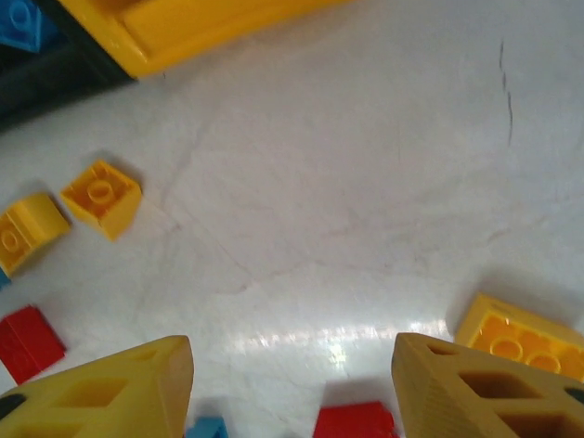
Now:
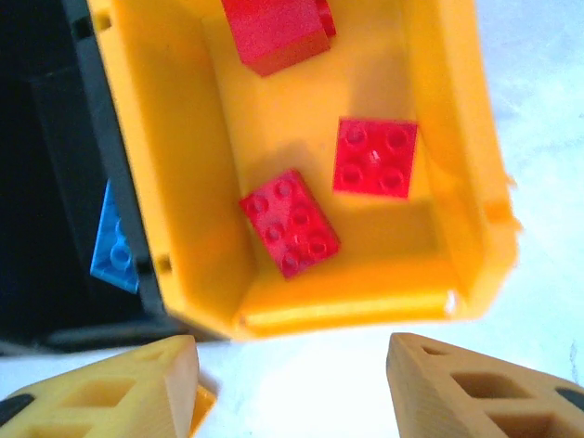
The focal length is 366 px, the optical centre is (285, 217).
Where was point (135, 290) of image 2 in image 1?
[37, 50]
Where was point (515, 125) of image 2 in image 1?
out of view
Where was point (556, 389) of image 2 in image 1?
on the gripper
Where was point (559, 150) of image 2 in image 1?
out of view
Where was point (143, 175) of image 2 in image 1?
out of view
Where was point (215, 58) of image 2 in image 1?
out of view
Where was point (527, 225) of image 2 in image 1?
out of view
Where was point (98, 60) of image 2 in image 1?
out of view
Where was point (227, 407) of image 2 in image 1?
[154, 202]
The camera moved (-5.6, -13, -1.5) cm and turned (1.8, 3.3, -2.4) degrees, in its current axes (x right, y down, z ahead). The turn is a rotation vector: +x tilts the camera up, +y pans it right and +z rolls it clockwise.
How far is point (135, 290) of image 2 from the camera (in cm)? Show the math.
In image 1: (37, 50)
Lens distortion: small
With the camera's turn undone = (37, 50) rotated by (-1.8, -3.3, 2.4) degrees = (16, 46)
Parallax in y = 46 − 290 = -244 px
Pixels from centre = 46 − 217 = -171 px
Depth = (focal length × move down − pixels from centre × move ahead) / parallax = (366 × (-13) − (-171) × (-1.5)) / (-244) = (-4758 − 256.5) / (-244) = -5014.5 / (-244) = 20.6 cm
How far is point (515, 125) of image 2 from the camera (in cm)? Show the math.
In image 1: out of view, so can't triangulate
Depth ≈ 17.1 cm
